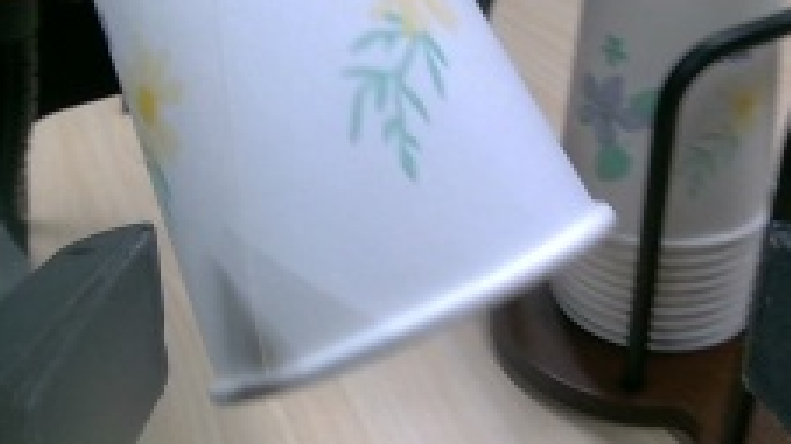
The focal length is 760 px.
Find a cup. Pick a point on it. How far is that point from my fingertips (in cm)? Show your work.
Where the fingertips would meet: at (446, 274), depth ≈ 11.2 cm
Cup: at (376, 197), depth ≈ 9.3 cm
Forward = object depth - fingertip depth = 9.3 - 11.2 = -1.9 cm
Right of the fingertips ≈ -1.0 cm
Down from the fingertips ≈ -1.1 cm
Straight-line distance = √(forward² + right² + down²) = √((-1.9)² + (-1.0)² + (-1.1)²) = 2.4 cm
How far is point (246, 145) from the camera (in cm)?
9.7
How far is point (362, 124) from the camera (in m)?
0.094
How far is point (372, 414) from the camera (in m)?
0.261
